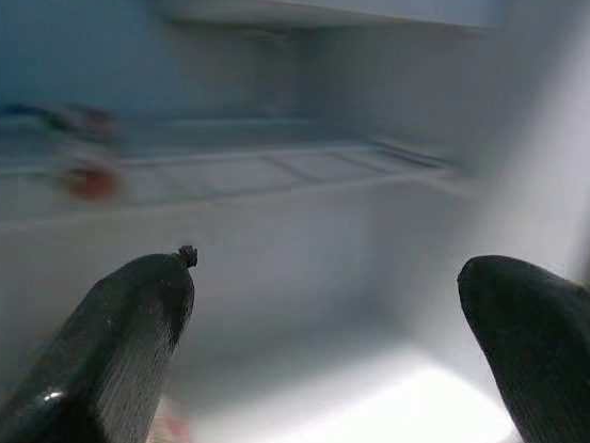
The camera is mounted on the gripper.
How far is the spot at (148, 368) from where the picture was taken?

7.5 centimeters

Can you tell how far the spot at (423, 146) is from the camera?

33.7 centimeters

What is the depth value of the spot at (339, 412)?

34.0 centimeters

